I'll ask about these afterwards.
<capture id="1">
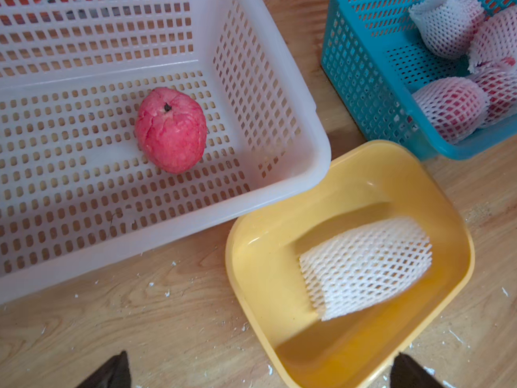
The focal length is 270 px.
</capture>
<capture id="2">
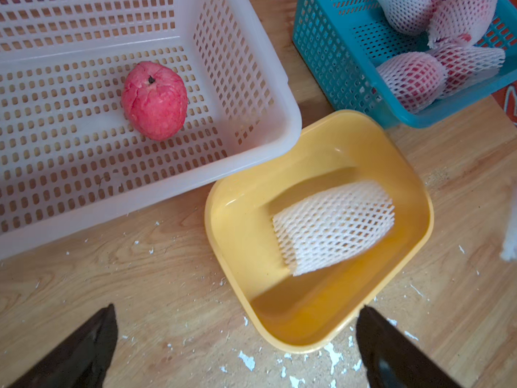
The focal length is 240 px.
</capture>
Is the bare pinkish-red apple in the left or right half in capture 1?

left

